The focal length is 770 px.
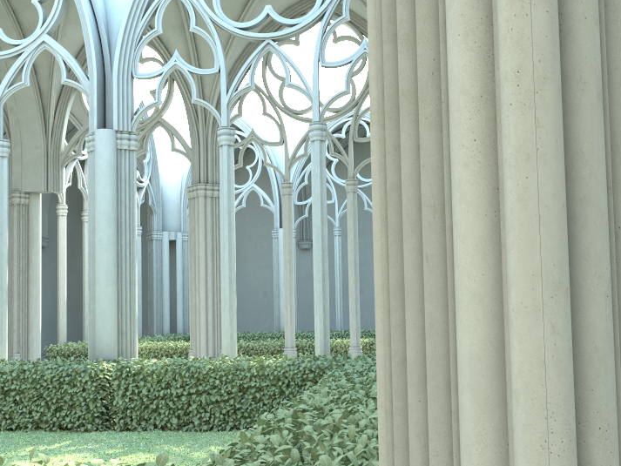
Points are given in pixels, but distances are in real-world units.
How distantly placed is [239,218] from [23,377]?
18.6m

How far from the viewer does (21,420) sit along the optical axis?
9.68 meters

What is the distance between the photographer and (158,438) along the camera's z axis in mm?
8875

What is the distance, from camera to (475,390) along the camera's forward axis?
160 centimetres

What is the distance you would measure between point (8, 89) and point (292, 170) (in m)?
13.4

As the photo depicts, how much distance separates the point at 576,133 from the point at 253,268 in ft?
87.9

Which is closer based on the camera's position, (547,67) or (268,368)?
(547,67)

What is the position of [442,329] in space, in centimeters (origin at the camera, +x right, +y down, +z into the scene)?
(29, 22, 171)

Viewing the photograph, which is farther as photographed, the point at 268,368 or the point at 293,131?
the point at 293,131

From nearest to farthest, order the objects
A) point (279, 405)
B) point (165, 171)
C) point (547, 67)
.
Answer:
1. point (547, 67)
2. point (279, 405)
3. point (165, 171)

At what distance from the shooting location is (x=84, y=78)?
36.4 ft

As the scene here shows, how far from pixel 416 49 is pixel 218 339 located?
1376cm

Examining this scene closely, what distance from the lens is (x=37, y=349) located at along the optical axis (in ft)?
51.7

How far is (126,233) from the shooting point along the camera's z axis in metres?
10.8

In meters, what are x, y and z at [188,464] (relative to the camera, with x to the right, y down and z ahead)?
(-1.14, 2.16, 7.16)

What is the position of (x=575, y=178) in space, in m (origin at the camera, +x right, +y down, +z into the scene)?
(0.55, -0.11, 1.60)

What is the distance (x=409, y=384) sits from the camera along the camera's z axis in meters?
1.74

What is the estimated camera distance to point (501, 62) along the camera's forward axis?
160cm

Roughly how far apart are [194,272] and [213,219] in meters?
1.12

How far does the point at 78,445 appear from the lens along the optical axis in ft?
28.0

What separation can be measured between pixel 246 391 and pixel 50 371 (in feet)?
8.17

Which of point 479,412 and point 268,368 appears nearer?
point 479,412

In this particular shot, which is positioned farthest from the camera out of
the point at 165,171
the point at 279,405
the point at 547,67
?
the point at 165,171
